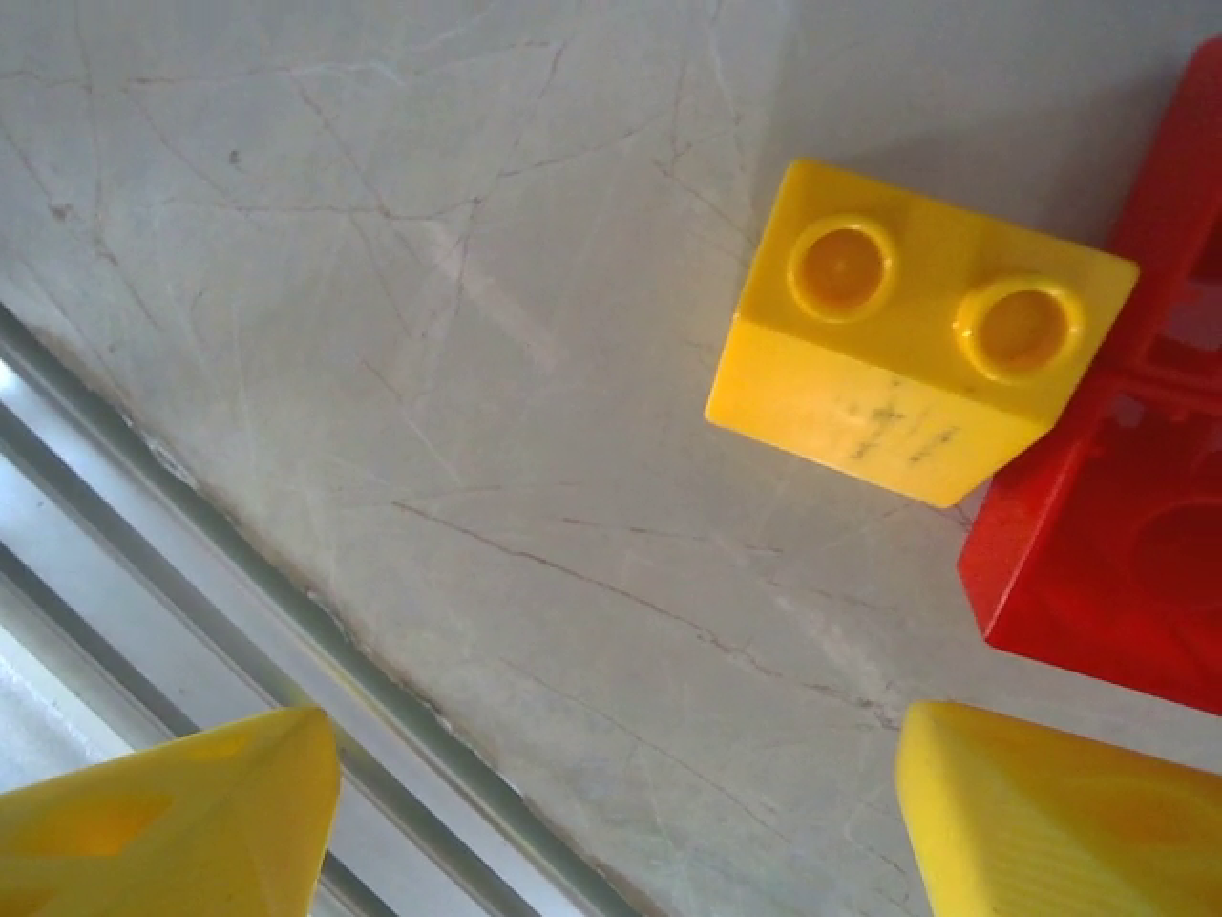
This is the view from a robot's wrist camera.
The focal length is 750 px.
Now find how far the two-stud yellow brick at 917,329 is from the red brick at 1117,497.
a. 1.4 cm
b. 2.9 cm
b.
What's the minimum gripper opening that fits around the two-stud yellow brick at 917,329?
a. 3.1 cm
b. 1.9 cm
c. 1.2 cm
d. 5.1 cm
a.
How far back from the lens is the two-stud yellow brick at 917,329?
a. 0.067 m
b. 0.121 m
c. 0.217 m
a.
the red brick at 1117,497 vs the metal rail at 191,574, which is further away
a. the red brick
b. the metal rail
b.
